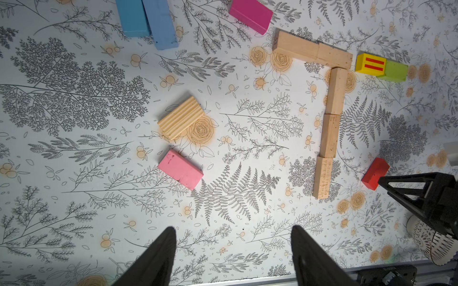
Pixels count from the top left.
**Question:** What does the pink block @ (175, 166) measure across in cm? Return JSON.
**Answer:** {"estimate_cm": 3.2}

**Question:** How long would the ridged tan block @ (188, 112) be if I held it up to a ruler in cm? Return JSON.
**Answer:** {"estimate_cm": 6.3}

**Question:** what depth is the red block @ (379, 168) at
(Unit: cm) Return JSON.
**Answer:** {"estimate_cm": 34.1}

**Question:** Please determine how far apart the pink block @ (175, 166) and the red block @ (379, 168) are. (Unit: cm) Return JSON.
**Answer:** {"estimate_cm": 41.0}

